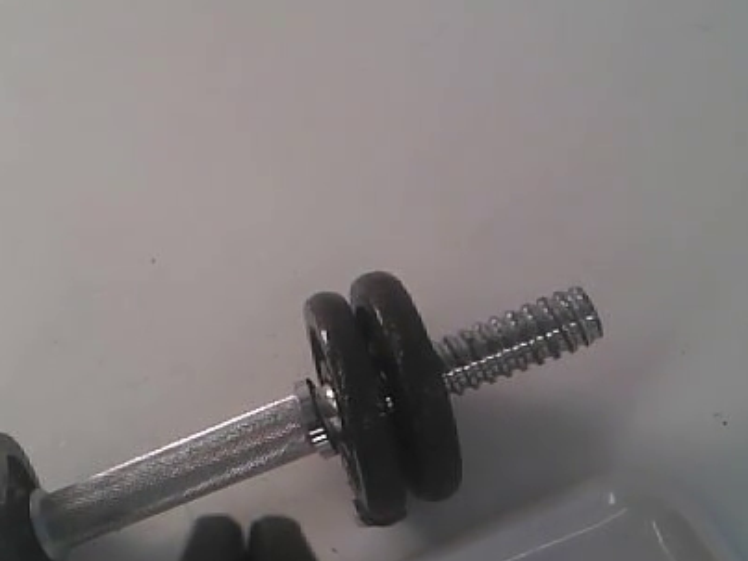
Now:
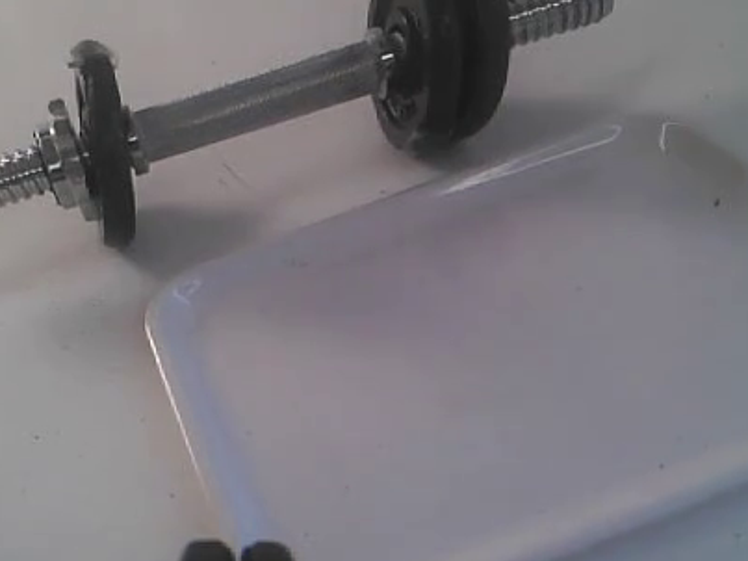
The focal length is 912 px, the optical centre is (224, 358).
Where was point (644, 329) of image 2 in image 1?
out of view
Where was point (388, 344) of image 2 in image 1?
out of view
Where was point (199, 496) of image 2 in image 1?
out of view
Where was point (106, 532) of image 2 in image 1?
out of view
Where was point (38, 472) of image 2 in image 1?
out of view
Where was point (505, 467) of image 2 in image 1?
out of view
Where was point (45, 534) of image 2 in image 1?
out of view
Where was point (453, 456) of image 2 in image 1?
out of view
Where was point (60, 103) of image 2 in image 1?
out of view
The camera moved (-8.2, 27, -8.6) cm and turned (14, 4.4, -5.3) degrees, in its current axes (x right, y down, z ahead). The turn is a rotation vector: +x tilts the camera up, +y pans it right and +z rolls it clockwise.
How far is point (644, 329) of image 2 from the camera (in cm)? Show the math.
Same point in image 1: out of view, so can't triangulate
Depth by eye ~ 34.9 cm
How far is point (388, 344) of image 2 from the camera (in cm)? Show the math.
Same point in image 1: out of view, so can't triangulate
Depth by eye ~ 37.1 cm
